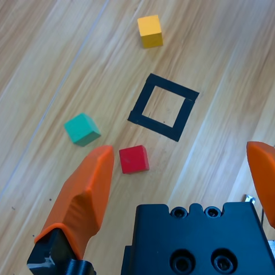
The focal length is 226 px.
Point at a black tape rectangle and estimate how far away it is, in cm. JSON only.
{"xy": [163, 105], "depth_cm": 42.3}
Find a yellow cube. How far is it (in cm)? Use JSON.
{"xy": [150, 31], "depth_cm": 40.6}
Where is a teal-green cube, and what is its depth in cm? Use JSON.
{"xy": [82, 128], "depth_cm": 38.1}
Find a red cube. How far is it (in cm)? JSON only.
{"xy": [133, 158], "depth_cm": 36.8}
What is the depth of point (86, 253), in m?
0.38
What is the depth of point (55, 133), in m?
0.42
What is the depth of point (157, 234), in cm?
7.2
